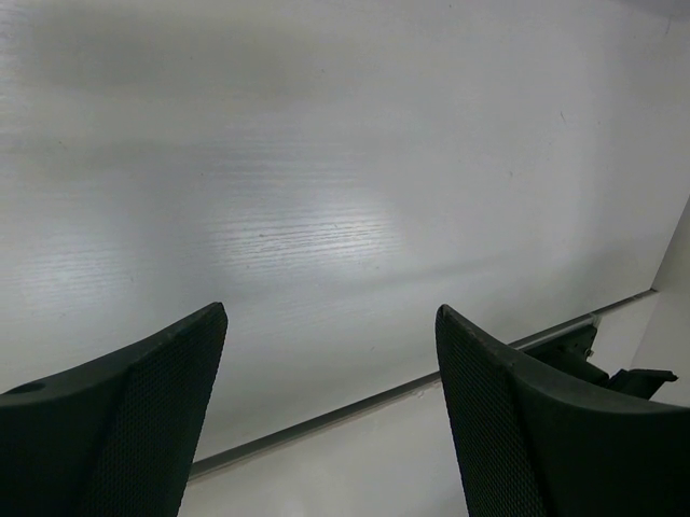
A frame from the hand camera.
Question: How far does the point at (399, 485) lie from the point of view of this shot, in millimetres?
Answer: The range from the camera to the point at (399, 485) is 449 millimetres.

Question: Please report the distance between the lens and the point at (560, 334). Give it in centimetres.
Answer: The point at (560, 334) appears at a camera distance of 52 centimetres.

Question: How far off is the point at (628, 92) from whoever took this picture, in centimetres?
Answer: The depth of the point at (628, 92) is 41 centimetres.

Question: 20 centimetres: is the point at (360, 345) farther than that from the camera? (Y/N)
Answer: Y

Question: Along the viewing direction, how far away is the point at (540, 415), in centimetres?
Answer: The point at (540, 415) has a depth from the camera of 7 centimetres.

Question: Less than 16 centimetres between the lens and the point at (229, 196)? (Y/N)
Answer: N

